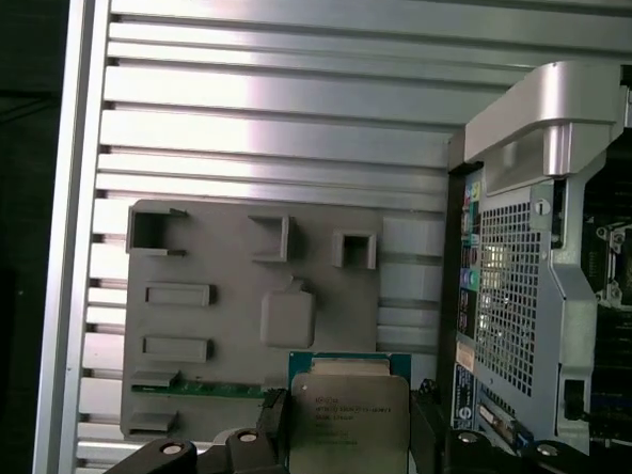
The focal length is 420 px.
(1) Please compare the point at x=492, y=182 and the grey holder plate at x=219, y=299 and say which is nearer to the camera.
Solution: the point at x=492, y=182
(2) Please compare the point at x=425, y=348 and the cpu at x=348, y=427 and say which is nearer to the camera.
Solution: the cpu at x=348, y=427
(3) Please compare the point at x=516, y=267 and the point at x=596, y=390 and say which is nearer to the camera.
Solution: the point at x=516, y=267
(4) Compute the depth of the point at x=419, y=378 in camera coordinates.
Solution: 371 mm
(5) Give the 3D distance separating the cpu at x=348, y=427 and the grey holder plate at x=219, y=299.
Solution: 239 mm
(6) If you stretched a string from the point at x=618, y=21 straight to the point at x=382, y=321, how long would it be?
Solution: 344 mm
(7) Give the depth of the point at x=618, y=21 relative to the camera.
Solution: 374 mm
